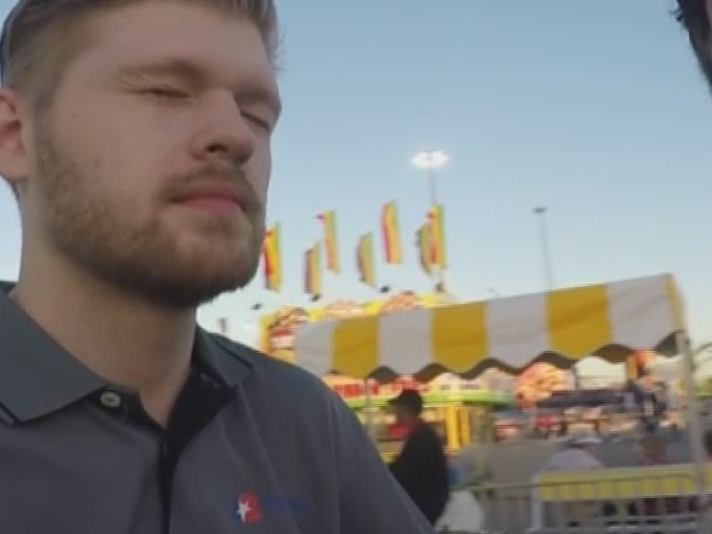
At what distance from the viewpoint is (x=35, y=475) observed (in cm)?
122

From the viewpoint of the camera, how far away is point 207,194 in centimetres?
136

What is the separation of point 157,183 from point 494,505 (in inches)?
354

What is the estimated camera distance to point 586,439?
14719 mm

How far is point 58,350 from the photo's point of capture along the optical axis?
1.32 meters

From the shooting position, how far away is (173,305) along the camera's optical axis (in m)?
1.37

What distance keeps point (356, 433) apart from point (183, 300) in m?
0.51

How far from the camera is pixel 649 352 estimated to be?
7551 millimetres

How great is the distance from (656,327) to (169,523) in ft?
20.8

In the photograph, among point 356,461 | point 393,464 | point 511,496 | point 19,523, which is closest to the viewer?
point 19,523

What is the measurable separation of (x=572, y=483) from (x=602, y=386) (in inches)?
934

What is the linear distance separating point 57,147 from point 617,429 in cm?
2451

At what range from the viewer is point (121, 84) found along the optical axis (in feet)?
4.47

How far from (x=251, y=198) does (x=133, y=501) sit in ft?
1.41

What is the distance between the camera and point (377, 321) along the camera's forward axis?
8.32m

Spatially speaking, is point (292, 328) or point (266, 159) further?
point (292, 328)

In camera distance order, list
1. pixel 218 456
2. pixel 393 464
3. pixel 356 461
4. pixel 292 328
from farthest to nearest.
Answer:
pixel 292 328, pixel 393 464, pixel 356 461, pixel 218 456

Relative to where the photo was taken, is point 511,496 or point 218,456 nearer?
point 218,456

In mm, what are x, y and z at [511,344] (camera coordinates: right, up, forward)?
(1139, -573, 7630)

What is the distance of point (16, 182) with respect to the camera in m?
1.47

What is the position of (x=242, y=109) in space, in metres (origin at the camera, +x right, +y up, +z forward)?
(-0.16, 0.22, 1.45)

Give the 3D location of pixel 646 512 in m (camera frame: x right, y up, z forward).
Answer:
(2.32, -1.97, 8.34)

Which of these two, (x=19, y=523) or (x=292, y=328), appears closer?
(x=19, y=523)
